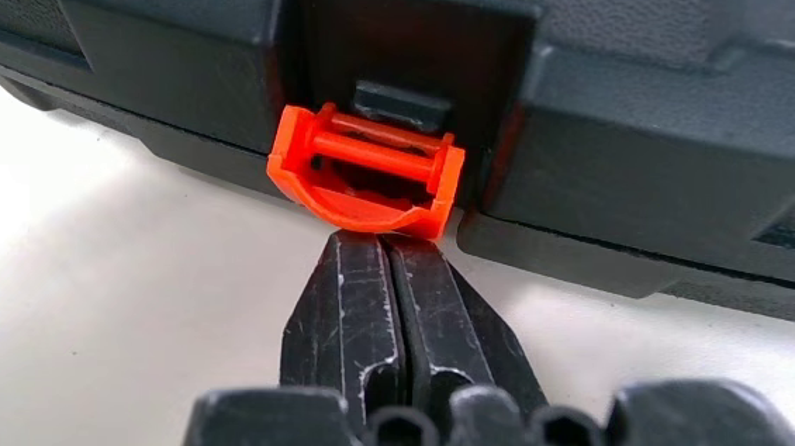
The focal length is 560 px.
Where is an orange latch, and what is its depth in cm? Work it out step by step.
Pixel: (372, 169)
Edge pixels: (272, 149), (454, 196)
Size in pixels = sqrt((454 - 272)**2 + (196 - 149)**2) = 188 px
Actual size ~ 2.7 cm
Distance = focal length * actual size / size in pixels = 560 * 2.7 / 188 = 8.0 cm
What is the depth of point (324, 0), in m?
0.077
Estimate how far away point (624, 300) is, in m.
0.111
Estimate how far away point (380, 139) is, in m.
0.086
